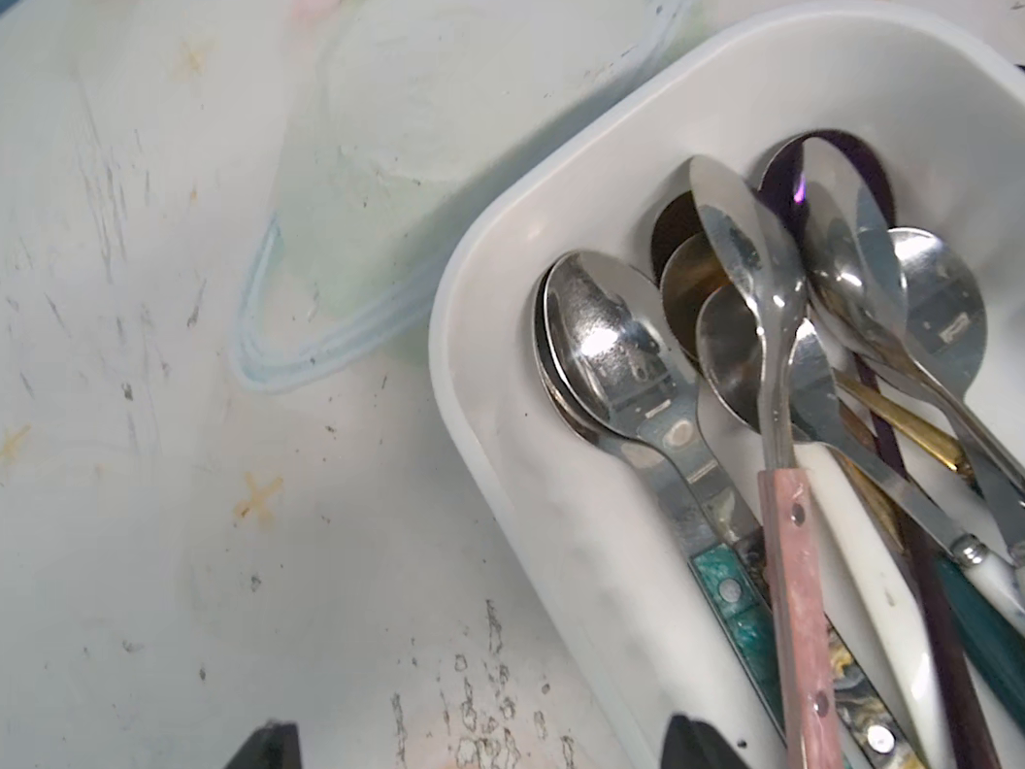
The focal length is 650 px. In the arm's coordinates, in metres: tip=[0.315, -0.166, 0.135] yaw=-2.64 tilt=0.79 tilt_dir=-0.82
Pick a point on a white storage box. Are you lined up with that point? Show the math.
White storage box: pixel (576, 165)
Going straight down, the gripper lands at: (578, 642)
Gap right in the picture ~ 0.012 m
Gap up in the picture ~ 0.127 m
Picture right, in the arm's axes = (cos(yaw), sin(yaw)) = (cos(-2.64), sin(-2.64)) = (-0.877, -0.481)
Picture up, in the arm's axes = (-sin(yaw), cos(yaw)) = (0.481, -0.877)
Move = gap right * picture right + gap up * picture up = 0.012 * (-0.877, -0.481) + 0.127 * (0.481, -0.877) = (0.051, -0.117) m
New position = tip + move = (0.315, -0.166) + (0.051, -0.117) = (0.366, -0.283) m
Distance to move = sqrt(0.051**2 + (-0.117)**2) = 0.128 m
Lined up (within 0.02 m)? 0.128 >= 0.02, so no
